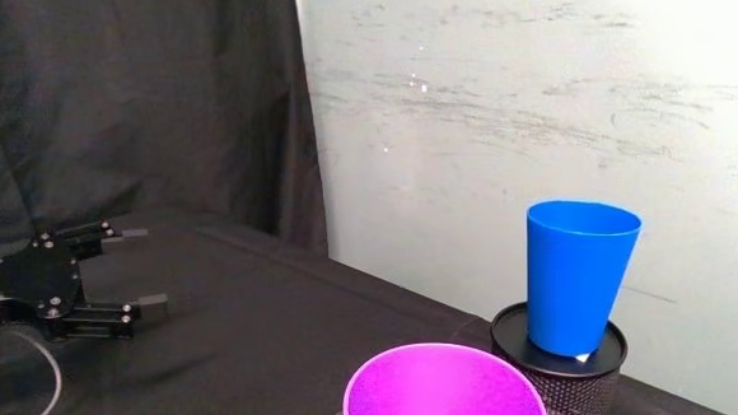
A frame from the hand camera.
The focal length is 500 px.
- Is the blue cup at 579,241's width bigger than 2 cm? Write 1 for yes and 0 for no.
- 1
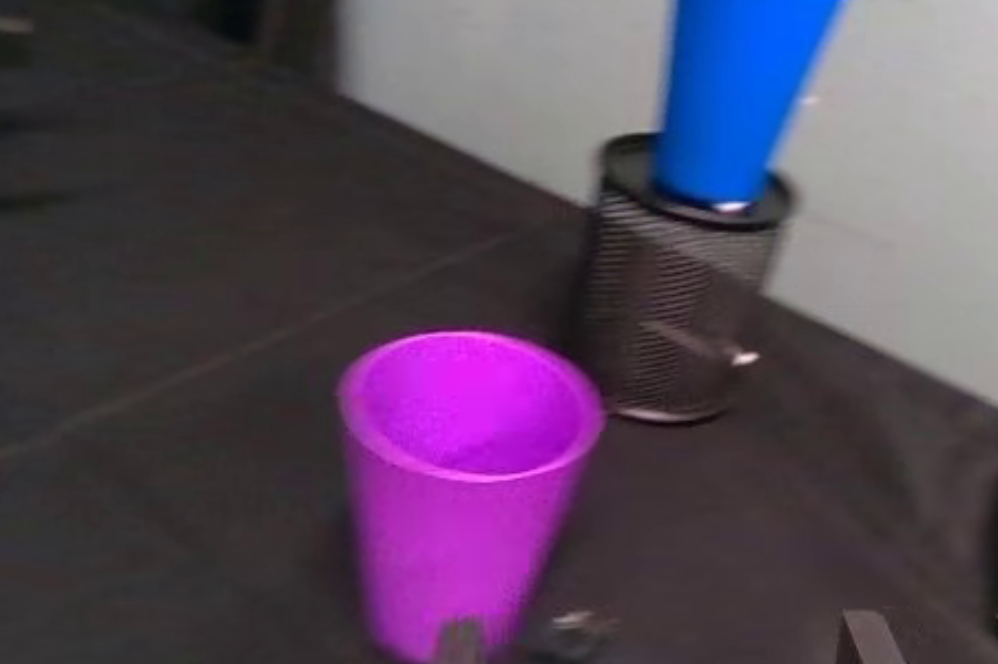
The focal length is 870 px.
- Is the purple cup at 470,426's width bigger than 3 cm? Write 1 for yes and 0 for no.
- 1
